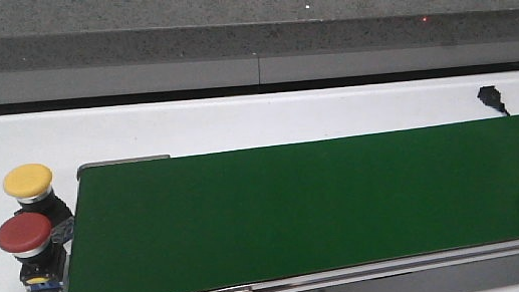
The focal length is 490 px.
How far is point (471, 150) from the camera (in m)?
0.468
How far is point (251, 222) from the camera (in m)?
0.401
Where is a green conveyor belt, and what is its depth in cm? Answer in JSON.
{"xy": [195, 223], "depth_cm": 39.8}
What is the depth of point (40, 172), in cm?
42.4
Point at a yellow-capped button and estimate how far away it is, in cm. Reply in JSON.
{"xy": [27, 181], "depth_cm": 41.6}
